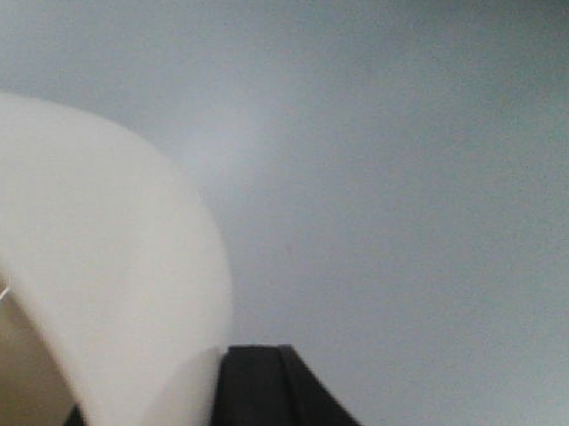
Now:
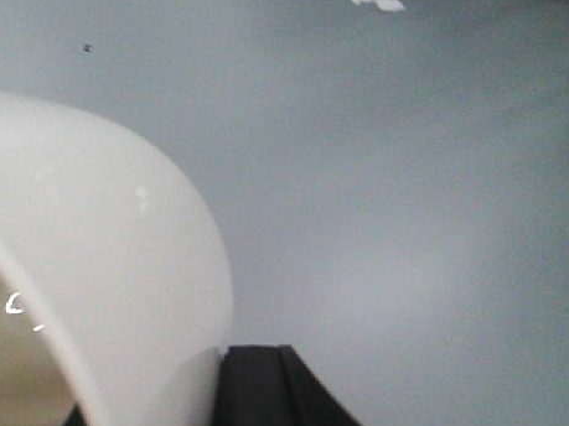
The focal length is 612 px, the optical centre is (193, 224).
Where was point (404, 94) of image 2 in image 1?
[398, 82]
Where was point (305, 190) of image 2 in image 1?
[301, 177]
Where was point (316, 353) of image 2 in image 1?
[314, 337]
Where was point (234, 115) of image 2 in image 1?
[230, 105]
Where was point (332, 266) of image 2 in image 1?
[329, 252]
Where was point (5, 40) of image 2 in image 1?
[0, 32]
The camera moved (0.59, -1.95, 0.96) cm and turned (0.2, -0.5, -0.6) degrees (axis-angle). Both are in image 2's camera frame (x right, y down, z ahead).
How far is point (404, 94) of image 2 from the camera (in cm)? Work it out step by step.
Same point in image 1: (398, 82)
Lens distortion: small
Without the rotation = (398, 82) rotated by (-0.2, 0.5, 0.6) degrees = (405, 86)
Disparity in y = 86 - 94 = -8 px, too small to triangulate
Depth by eye ~ 139.9 cm
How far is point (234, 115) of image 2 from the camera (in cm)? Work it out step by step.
Same point in image 1: (230, 105)
Lens distortion: small
Without the rotation = (230, 105) rotated by (-0.2, 0.5, 0.6) degrees = (237, 108)
Disparity in y = 108 - 115 = -7 px, too small to triangulate
Depth by eye ~ 140.5 cm
